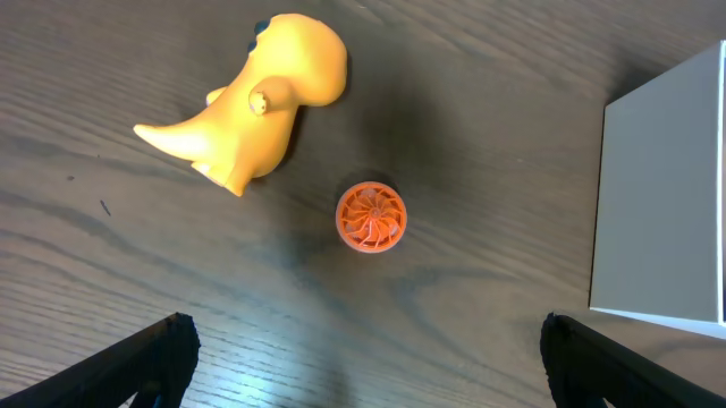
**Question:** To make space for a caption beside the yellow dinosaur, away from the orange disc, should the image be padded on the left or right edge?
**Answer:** Left

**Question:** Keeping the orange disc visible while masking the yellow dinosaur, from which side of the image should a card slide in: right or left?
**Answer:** Left

